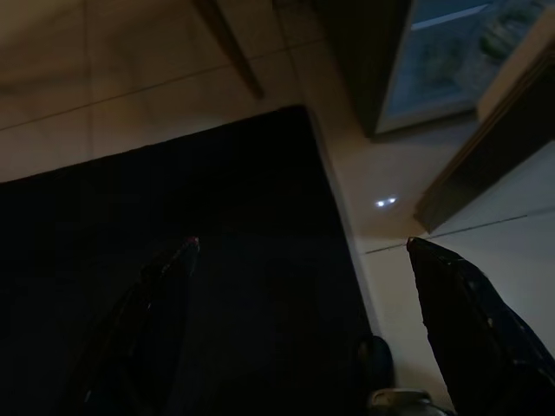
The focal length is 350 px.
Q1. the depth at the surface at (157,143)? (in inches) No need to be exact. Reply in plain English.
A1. The depth at the surface at (157,143) is 32 in.

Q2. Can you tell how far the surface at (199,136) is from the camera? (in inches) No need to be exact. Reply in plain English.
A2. The distance between the lens and the surface at (199,136) is 32 in.

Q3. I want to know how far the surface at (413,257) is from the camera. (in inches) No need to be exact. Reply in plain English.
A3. Looking through the camera, the surface at (413,257) is about 4 in away.

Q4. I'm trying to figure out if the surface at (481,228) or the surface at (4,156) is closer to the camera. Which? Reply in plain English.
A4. Of the surface at (481,228) and the surface at (4,156), the shallower in depth is the surface at (481,228).

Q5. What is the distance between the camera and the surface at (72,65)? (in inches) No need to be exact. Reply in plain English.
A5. Relative to the camera, the surface at (72,65) sits at a depth of 38 in.

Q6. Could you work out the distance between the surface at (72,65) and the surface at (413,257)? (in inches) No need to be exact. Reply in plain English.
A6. As the crow flies, the surface at (72,65) to the surface at (413,257) is 44 in.

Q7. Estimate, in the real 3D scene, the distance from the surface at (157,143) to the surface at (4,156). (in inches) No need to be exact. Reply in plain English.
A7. The direct distance between the surface at (157,143) and the surface at (4,156) works out to 17 in.

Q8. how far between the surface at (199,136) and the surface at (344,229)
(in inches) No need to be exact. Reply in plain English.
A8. The surface at (344,229) lies at a distance from the surface at (199,136) of about 16 in.

